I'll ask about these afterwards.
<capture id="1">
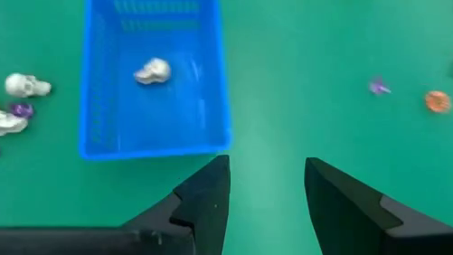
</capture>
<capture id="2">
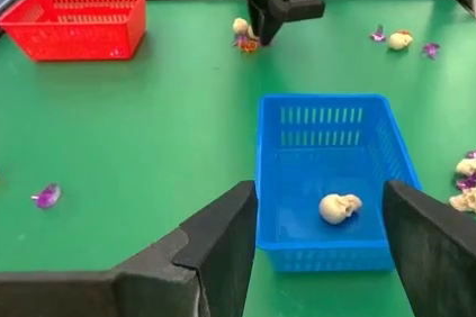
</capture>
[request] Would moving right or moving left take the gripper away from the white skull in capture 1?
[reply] Right.
